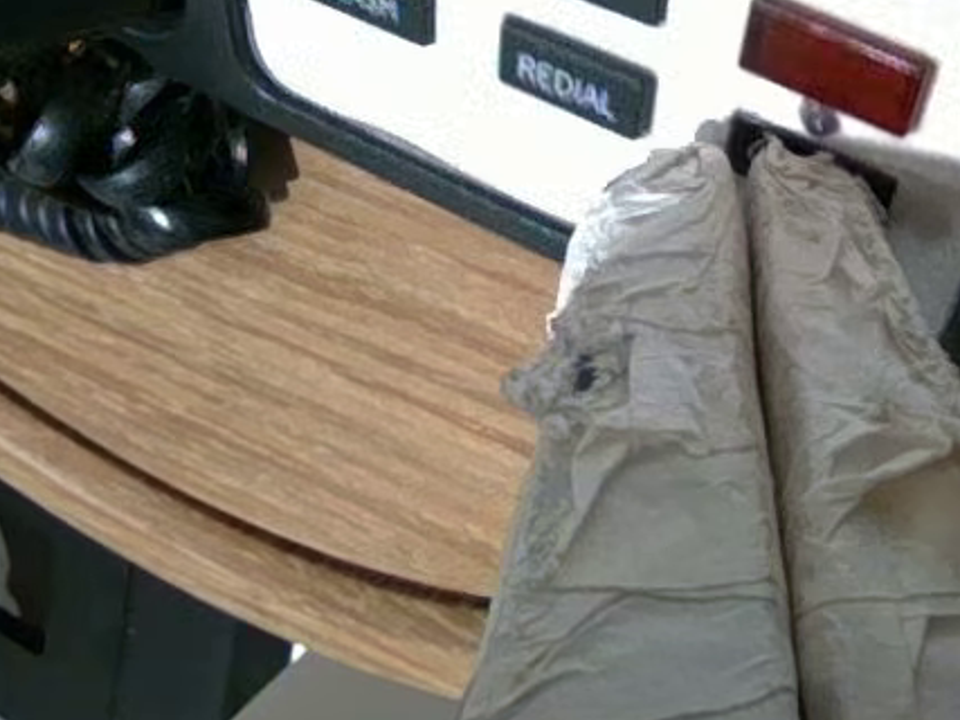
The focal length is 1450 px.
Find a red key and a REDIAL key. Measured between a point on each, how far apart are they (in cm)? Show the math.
Red key: at (832, 61), depth ≈ 11.1 cm
REDIAL key: at (578, 75), depth ≈ 12.2 cm
Offset in the image plane ≈ 2.0 cm
Depth offset = 12.2 - 11.1 = 1.1 cm
Total distance = √(offset in the image plane² + depth offset²) = √(2.0² + 1.1²) = 2.3 cm
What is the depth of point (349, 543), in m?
0.237
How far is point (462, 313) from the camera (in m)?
0.196
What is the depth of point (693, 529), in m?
0.089
